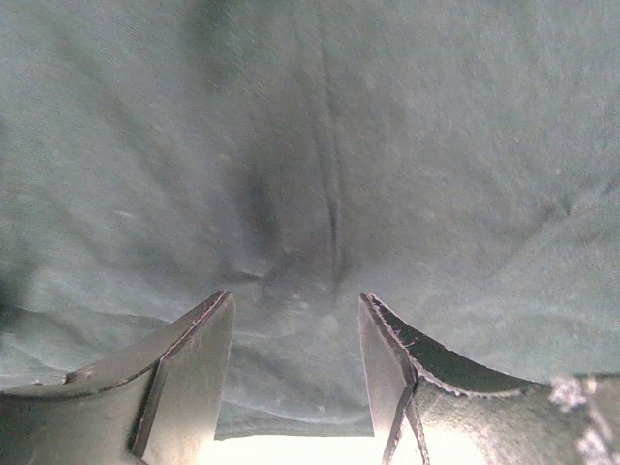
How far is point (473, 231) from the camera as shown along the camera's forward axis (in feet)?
0.54

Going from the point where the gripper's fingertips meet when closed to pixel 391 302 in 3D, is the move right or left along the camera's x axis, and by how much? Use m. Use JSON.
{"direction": "right", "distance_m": 0.045}

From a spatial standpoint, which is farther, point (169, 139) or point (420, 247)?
point (420, 247)

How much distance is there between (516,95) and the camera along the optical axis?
0.432 ft

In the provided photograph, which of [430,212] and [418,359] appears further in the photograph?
[430,212]

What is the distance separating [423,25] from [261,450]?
0.26 m

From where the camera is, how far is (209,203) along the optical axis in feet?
0.49

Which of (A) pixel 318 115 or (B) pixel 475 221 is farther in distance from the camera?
(B) pixel 475 221

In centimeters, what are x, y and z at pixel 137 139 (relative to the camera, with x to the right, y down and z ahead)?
(-6.4, -3.4, 13.3)

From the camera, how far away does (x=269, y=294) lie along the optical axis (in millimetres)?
177

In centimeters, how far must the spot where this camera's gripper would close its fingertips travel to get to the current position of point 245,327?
5.3

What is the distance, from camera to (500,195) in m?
0.15

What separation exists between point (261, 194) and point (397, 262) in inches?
2.70

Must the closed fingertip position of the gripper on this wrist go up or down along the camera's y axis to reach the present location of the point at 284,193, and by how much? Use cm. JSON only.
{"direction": "up", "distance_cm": 4.1}

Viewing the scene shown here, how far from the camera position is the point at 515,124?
0.14 metres

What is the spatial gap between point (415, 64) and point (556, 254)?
0.372ft

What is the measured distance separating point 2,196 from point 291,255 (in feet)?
0.37

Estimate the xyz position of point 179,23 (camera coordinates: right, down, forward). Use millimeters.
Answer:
(-42, -65, 114)

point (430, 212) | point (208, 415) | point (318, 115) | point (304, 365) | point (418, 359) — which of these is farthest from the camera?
point (304, 365)

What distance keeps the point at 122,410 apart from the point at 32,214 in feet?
0.41

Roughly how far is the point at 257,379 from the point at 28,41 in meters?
0.18

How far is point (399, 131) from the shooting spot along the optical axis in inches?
5.39

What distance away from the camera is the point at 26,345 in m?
0.19

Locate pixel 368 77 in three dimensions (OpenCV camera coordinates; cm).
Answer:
(1.8, -5.3, 12.6)

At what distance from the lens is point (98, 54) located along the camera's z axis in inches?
4.64

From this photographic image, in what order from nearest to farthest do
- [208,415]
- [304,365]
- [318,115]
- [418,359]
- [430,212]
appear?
1. [418,359]
2. [208,415]
3. [318,115]
4. [430,212]
5. [304,365]

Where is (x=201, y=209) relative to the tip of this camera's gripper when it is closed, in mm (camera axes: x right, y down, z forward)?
(-38, -35, 2)
